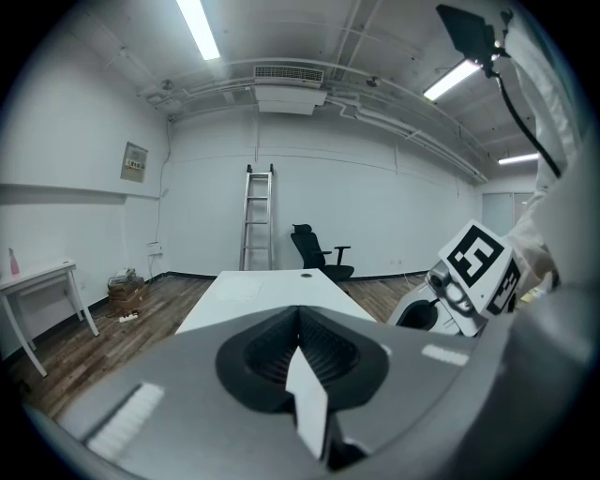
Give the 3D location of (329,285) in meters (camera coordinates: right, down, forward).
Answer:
(0.152, 0.212, 0.630)

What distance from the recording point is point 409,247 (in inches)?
91.75

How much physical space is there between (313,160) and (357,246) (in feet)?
5.030

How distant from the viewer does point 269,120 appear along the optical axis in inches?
71.60

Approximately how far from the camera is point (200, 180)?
73.01 inches

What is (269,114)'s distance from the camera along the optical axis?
5.901 feet

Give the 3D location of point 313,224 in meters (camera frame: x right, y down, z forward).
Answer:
(0.253, -0.234, 2.110)

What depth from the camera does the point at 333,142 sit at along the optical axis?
1.961 m

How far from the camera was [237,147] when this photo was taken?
1845mm

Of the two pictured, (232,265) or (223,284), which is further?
(232,265)

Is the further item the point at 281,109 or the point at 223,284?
the point at 281,109

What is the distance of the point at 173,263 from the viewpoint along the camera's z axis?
6.477 feet

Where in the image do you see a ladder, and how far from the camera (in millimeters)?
[257, 217], 2016 millimeters

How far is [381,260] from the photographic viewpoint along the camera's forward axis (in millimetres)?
2309

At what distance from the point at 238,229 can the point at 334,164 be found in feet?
5.830

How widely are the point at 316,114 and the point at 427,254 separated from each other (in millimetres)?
3497

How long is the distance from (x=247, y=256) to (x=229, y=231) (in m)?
0.478
